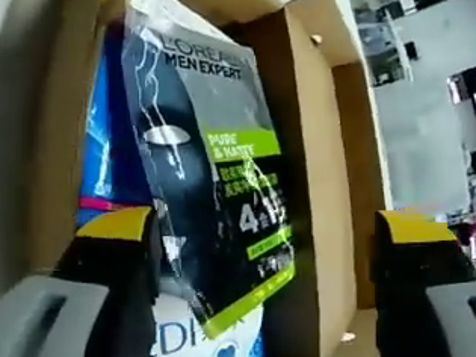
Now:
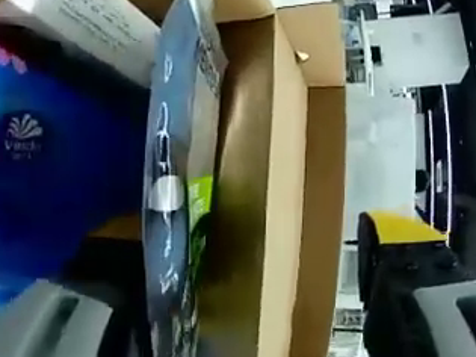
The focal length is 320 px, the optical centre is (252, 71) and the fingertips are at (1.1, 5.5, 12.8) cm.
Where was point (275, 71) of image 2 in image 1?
[294, 56]
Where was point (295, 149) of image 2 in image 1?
[327, 127]
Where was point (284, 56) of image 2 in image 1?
[301, 42]
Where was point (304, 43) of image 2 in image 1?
[316, 27]
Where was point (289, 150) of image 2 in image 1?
[321, 129]
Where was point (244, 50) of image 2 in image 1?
[267, 43]
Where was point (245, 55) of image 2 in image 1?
[269, 46]
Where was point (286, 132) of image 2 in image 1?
[315, 112]
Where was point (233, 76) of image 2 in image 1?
[263, 66]
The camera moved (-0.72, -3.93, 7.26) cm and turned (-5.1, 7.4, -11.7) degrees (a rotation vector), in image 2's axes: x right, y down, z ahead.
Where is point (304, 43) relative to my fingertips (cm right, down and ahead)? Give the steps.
Same point in image 1: (316, 27)
Lens distortion: small
With the camera's turn undone = (316, 27) rotated by (5.1, -7.4, 11.7) degrees = (285, 9)
Shift in y = 9 - 43 = -34 px
Pixels from centre = 9 - 71 = -62 px
Depth = (focal length * move down - pixels from centre * move ahead) / shift = (320 * (-3.93) - (-62) * 7.26) / (-34) = (-1257.6 - (-450.12)) / (-34) = -807.48 / (-34) = 23.7 cm
Right of the camera = (x - centre x) * depth / focal length = (304 - 252) * 23.7 / 320 = 3.9 cm
Down from the camera = (y - centre y) * depth / focal length = (43 - 71) * 23.7 / 320 = -2.1 cm
From the fingertips = (right, down, depth) - fingertips = (3.9, -2.1, 23.7) - (1.1, 5.5, 12.8) = (2.8, -7.6, 10.9) cm
Between the fingers? no
